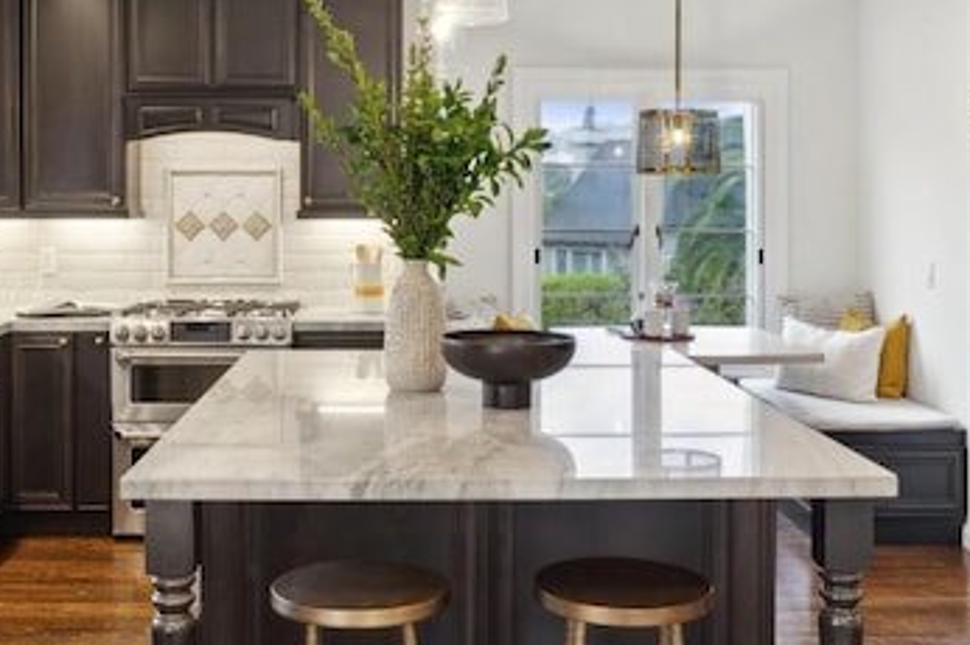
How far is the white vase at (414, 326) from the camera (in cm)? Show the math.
Endpoints: (415, 259), (414, 393)
Physical size ≈ 35.0 cm
Size in the image = sqrt((415 - 414)^2 + (393 - 259)^2) = 134 px
Focal length ≈ 1330 px
Depth = focal length * physical size / size in the image = 1330 * 35.0 / 134 = 347.4 cm
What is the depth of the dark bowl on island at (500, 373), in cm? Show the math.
Endpoints: (442, 352), (574, 355)
Physical size ≈ 31.1 cm
Size in the image = sqrt((574 - 442)^2 + (355 - 352)^2) = 132 px
Depth = focal length * physical size / size in the image = 1330 * 31.1 / 132 = 313.4 cm
